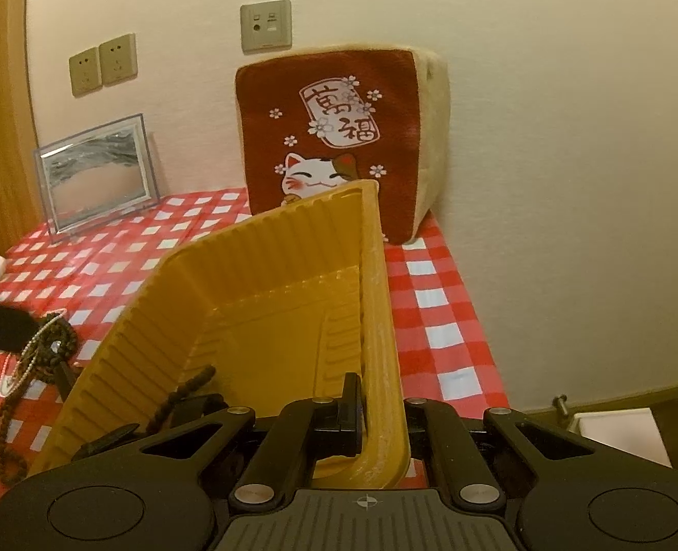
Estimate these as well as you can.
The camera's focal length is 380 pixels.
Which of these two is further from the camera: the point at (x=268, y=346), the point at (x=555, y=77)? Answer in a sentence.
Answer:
The point at (x=555, y=77) is further.
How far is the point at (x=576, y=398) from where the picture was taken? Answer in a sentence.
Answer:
It's roughly 0.911 m from the lens.
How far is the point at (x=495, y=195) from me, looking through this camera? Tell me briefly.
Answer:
Maybe 0.652 m.
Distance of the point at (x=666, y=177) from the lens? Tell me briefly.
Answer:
About 0.581 m from the camera.
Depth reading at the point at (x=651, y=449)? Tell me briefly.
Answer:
Somewhere near 0.531 m.
